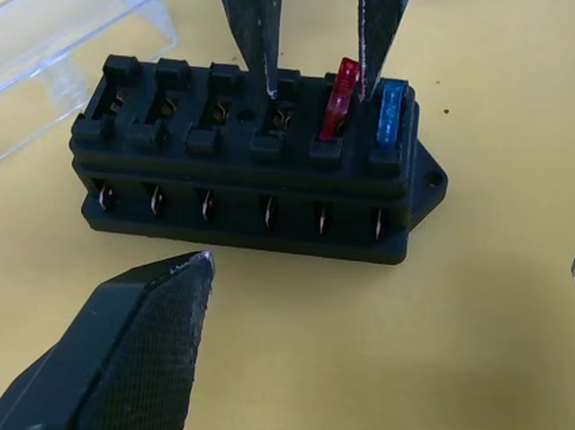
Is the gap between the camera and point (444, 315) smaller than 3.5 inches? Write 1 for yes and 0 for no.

0

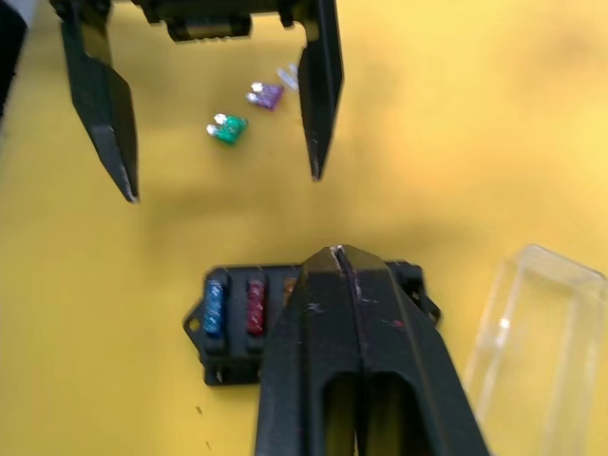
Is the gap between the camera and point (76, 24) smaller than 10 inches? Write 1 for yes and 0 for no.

1

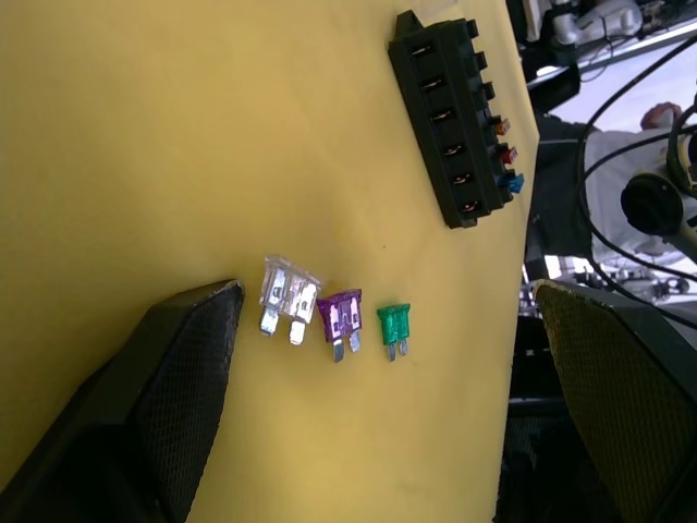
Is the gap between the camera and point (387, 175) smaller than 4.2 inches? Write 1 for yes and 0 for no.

0

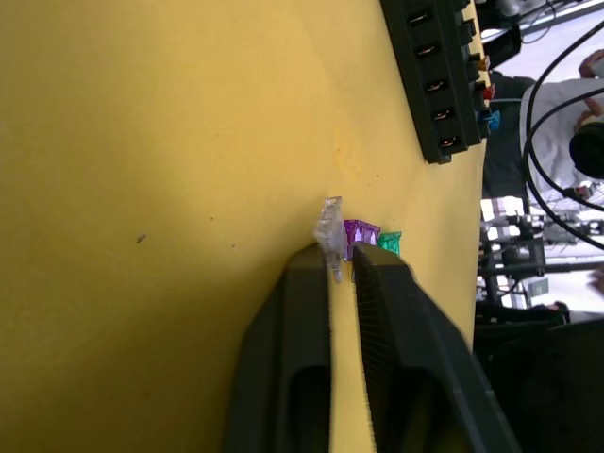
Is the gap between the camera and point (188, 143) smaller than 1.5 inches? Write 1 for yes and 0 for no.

0

